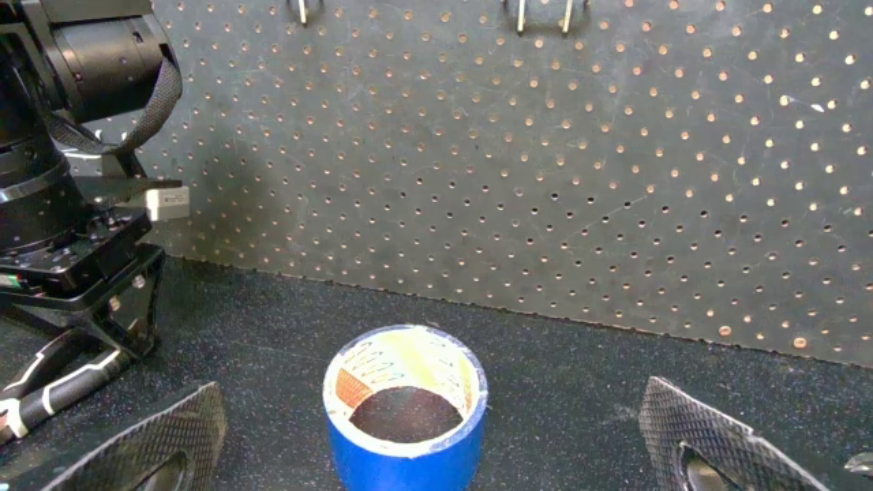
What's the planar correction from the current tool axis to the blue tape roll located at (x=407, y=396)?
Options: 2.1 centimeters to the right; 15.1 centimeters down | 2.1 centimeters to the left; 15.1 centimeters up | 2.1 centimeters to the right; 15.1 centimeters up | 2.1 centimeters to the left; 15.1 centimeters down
2.1 centimeters to the left; 15.1 centimeters down
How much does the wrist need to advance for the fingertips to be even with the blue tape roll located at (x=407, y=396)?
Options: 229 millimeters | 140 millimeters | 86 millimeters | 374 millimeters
140 millimeters
